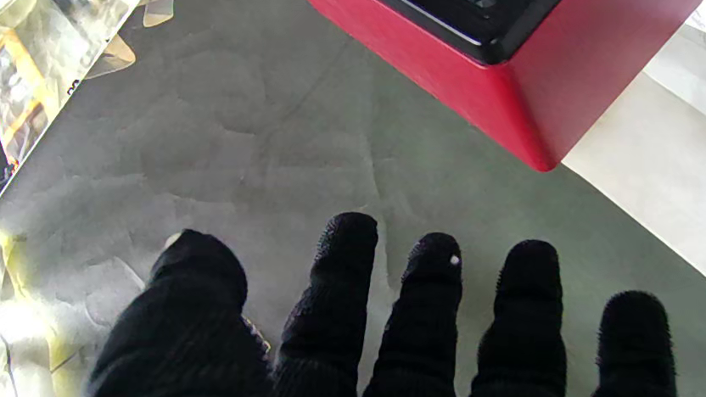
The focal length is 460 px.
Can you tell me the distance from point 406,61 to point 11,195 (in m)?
1.01

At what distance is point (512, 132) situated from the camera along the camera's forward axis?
0.31 metres

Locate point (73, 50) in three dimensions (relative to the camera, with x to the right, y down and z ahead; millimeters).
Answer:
(-876, -467, 1529)

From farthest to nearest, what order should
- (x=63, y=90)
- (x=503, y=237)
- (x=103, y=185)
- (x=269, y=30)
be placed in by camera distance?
(x=63, y=90) > (x=103, y=185) > (x=269, y=30) > (x=503, y=237)

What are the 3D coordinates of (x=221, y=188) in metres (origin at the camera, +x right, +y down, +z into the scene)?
(-0.221, -0.016, 0.813)

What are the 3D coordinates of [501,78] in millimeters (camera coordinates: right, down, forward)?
(76, -61, 229)

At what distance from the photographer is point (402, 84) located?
0.71 metres

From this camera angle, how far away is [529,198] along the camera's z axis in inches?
23.77

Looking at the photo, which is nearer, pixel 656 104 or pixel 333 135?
pixel 656 104

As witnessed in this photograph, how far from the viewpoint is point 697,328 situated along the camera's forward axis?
0.49 metres

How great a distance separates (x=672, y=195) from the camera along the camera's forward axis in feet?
1.68

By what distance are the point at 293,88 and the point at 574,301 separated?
539 millimetres

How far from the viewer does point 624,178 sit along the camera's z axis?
1.774ft

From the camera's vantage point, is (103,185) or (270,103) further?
(103,185)

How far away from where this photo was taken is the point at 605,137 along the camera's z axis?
56.0cm

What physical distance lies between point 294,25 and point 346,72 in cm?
13.9

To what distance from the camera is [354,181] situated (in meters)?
0.72

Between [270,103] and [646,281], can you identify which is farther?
[270,103]

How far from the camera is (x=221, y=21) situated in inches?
34.09

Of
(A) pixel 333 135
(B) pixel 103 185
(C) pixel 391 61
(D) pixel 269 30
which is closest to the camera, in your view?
(C) pixel 391 61

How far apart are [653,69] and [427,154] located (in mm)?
308

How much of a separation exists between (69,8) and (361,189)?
4.737 feet

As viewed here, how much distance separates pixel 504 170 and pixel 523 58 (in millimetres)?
423
